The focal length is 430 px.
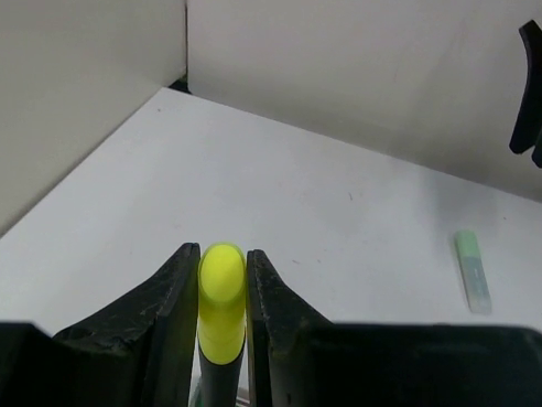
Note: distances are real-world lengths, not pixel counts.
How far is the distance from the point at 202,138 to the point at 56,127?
0.717ft

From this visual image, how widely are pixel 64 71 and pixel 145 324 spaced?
0.500 meters

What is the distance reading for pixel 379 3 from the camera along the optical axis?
0.615 metres

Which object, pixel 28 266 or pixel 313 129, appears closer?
pixel 28 266

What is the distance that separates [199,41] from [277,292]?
0.722 m

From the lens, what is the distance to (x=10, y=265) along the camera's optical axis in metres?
0.455

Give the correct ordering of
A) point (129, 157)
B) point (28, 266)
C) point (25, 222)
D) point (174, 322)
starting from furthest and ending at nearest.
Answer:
point (129, 157)
point (25, 222)
point (28, 266)
point (174, 322)

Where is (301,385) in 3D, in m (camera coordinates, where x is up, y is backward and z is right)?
(-0.013, -0.031, 0.002)

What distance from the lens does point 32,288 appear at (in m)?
0.441

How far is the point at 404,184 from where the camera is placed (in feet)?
2.139

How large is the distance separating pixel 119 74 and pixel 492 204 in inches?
22.46

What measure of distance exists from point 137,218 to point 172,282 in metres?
0.451

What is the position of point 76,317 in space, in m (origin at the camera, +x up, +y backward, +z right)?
(-0.116, -0.427, -0.200)

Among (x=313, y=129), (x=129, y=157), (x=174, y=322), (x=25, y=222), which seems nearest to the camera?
(x=174, y=322)

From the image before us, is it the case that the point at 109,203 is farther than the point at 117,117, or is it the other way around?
the point at 117,117

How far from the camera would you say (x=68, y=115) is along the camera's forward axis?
0.528m

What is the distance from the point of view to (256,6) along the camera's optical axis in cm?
67.1

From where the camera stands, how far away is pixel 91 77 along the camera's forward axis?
546 millimetres

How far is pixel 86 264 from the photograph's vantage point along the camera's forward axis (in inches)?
18.62

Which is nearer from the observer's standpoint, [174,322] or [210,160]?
[174,322]

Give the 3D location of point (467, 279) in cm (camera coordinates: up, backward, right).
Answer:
(-9.2, -53.6, 23.6)

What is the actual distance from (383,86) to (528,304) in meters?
0.366

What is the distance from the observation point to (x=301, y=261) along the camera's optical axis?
1.713 ft
